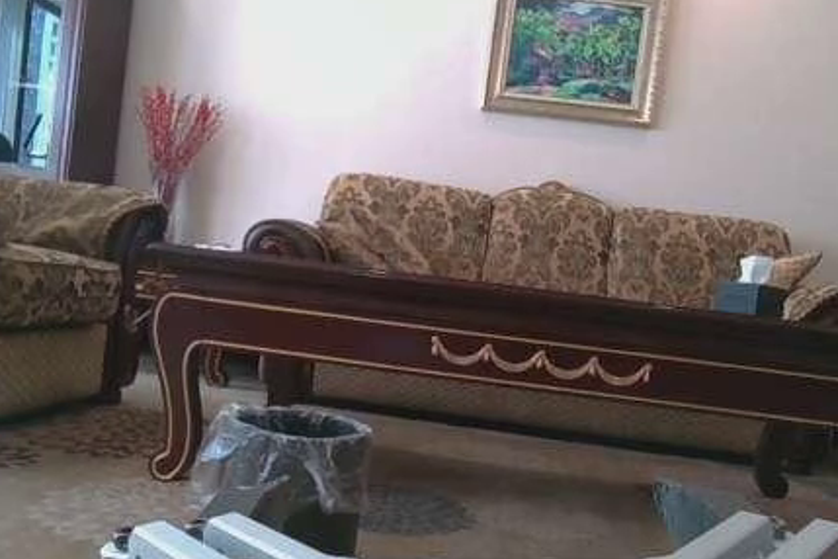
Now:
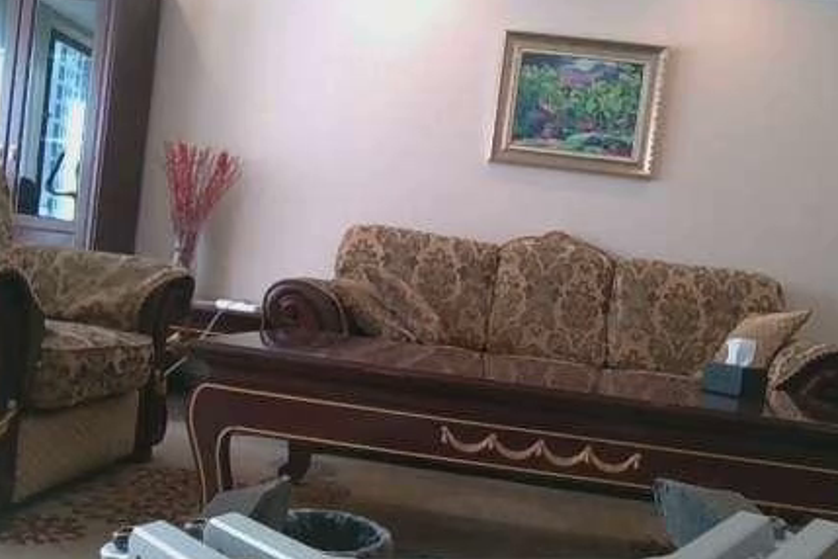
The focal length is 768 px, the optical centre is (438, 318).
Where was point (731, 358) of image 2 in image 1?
[745, 277]
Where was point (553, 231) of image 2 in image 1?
[549, 181]
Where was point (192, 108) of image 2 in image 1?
[171, 55]
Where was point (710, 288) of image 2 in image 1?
[713, 236]
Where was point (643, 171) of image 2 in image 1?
[643, 118]
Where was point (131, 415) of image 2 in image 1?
[97, 351]
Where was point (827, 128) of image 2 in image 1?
[834, 73]
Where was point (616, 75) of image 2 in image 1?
[615, 18]
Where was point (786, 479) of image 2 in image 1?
[811, 391]
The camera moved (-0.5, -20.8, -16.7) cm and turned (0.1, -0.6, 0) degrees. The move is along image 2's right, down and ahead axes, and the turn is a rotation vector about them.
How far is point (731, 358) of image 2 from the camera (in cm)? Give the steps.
Same point in image 1: (745, 277)
Lens distortion: small
With the camera's turn undone = (745, 277) rotated by (-0.1, 0.6, 0) degrees = (754, 278)
Shift in y = 278 - 358 = -80 px
Pixels from centre = 278 - 318 = -40 px
Depth = (focal length · move down - pixels from centre · move ahead) / shift = (768 · (-20.8) - (-40) · (-16.7)) / (-80) = (-15974.4 - 668) / (-80) = -16642.4 / (-80) = 208.0 cm
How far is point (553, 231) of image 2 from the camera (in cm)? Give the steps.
Same point in image 1: (549, 181)
Lens distortion: small
With the camera's turn undone = (549, 181) rotated by (-0.1, 0.6, 0) degrees = (557, 182)
Shift in y = 182 - 231 = -49 px
Pixels from centre = 182 - 318 = -136 px
Depth = (focal length · move down - pixels from centre · move ahead) / shift = (768 · (-20.8) - (-136) · (-16.7)) / (-49) = (-15974.4 - 2271.2) / (-49) = -18245.6 / (-49) = 372.4 cm
